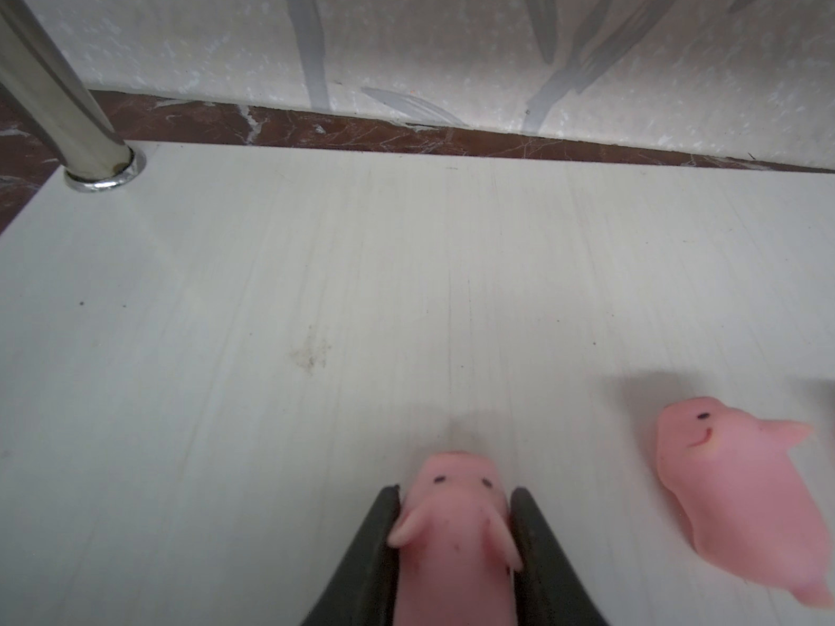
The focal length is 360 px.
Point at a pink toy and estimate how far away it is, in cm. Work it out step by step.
Position in the image: (449, 537)
Edge pixels: (388, 539), (512, 539)
Span in pixels = 512 − 388 = 124 px
Real span ≈ 2.6 cm
Depth = focal length × real span ÷ span in pixels = 360 × 2.6 ÷ 124 = 7.5 cm
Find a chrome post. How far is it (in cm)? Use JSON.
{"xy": [45, 99], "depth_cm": 13.3}
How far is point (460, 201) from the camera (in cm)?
17.2
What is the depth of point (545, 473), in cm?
11.1
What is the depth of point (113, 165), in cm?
15.8
